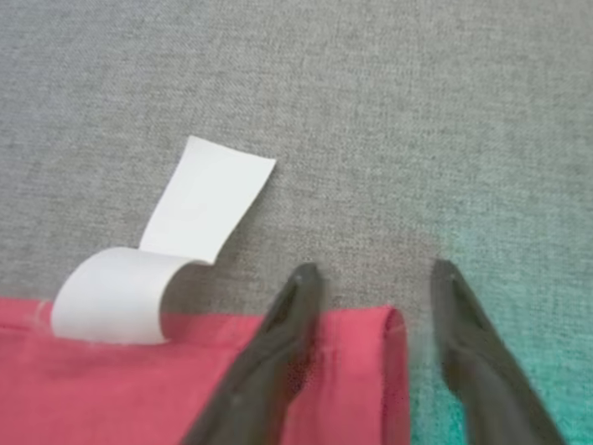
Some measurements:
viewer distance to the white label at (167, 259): 99 millimeters
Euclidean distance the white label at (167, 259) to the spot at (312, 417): 48 millimeters
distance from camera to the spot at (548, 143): 100 millimeters
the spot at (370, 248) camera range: 100 millimeters
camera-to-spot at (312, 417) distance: 87 millimeters
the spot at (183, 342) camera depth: 100 millimeters
